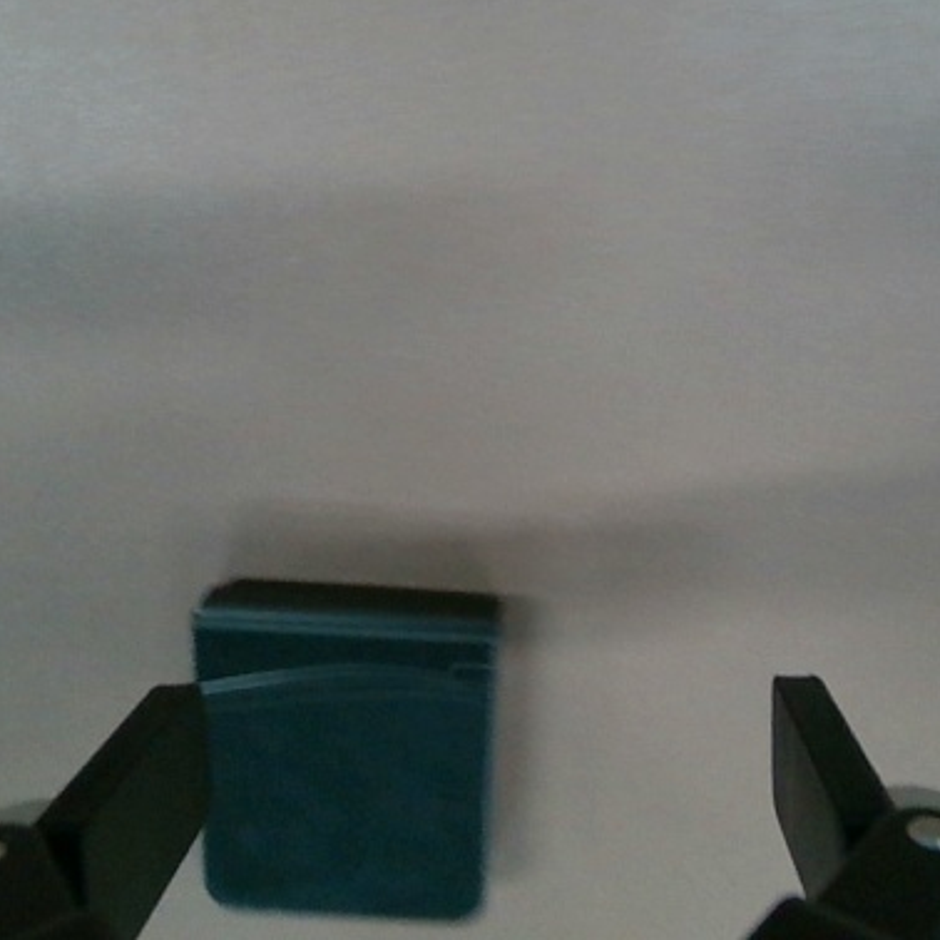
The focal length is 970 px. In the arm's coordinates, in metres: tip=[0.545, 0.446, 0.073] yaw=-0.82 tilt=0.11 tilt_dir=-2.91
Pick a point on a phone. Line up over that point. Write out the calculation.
Phone: pixel (349, 779)
Spot straight below the gripper: (520, 537)
Error right in the image ≈ -0.041 m
Error up in the image ≈ -0.054 m
Image right, in the arm's axes = (cos(yaw), sin(yaw)) = (cos(-0.82), sin(-0.82)) = (0.682, -0.731)
Image up, in the arm's axes = (-sin(yaw), cos(yaw)) = (0.731, 0.682)
Move = error right × image right + error up × image up = -0.041 × (0.682, -0.731) + (-0.054) × (0.731, 0.682) = (-0.067, -0.007) m
New position = tip + move = (0.545, 0.446) + (-0.067, -0.007) = (0.478, 0.439) m
Distance to move = √((-0.067)² + (-0.007)²) = 0.067 m
Already lined up (within 0.02 m)? 0.067 ≥ 0.02, so no
